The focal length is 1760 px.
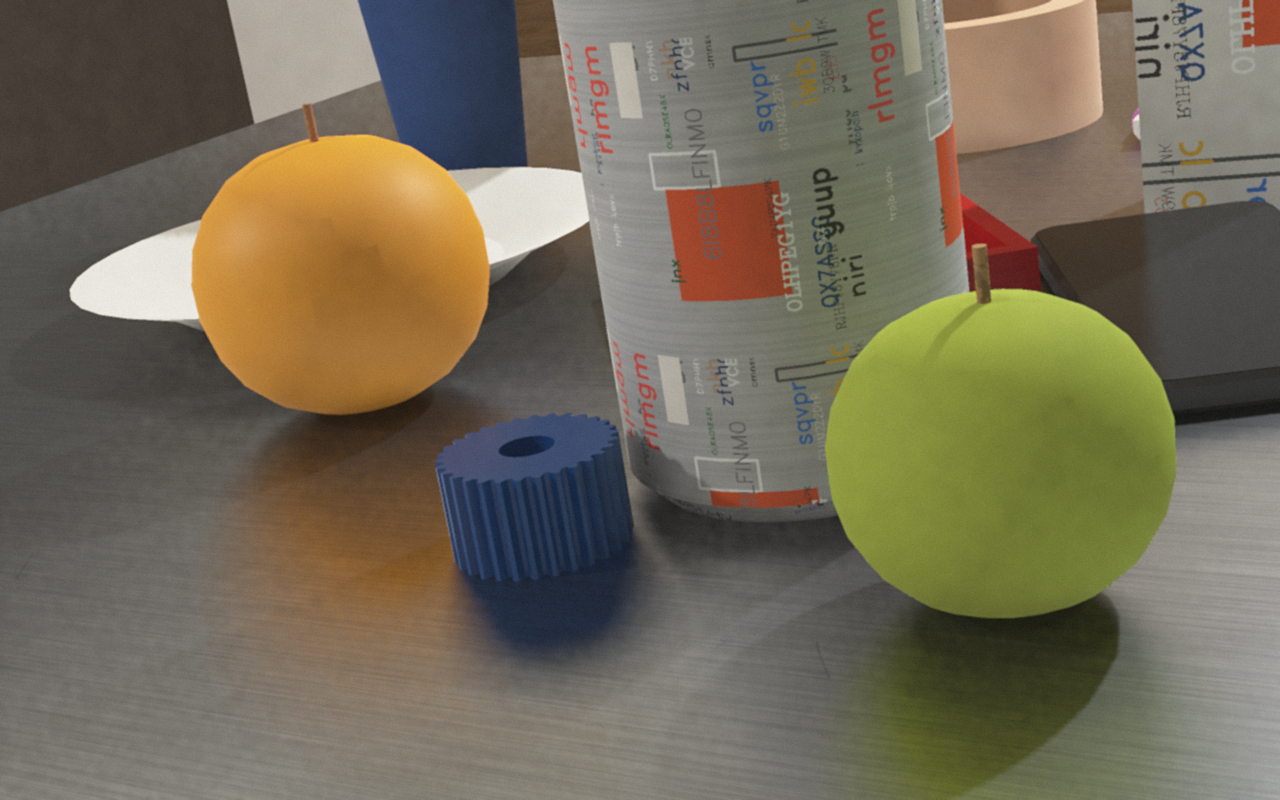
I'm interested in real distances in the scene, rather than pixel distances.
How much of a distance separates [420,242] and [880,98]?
0.152 meters

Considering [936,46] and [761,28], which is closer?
[761,28]

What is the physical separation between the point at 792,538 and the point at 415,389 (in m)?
0.147

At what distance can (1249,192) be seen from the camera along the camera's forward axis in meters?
0.530

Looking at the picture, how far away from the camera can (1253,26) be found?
0.513m

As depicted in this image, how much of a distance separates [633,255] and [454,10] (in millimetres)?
367

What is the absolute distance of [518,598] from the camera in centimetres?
35.5

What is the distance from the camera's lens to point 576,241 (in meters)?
0.638

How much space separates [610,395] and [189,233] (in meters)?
0.269

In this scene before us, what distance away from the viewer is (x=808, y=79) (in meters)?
0.335

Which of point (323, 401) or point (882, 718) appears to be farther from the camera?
point (323, 401)

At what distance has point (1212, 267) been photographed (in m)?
0.466

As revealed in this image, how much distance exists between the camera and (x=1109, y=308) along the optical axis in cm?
44.7

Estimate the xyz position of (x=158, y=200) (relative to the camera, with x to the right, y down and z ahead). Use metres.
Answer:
(-0.232, -0.096, 0.848)

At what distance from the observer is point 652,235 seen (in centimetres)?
35.4

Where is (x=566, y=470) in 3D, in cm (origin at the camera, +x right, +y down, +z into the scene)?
(-1.5, 1.4, 35.9)

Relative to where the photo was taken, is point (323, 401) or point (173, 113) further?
point (173, 113)
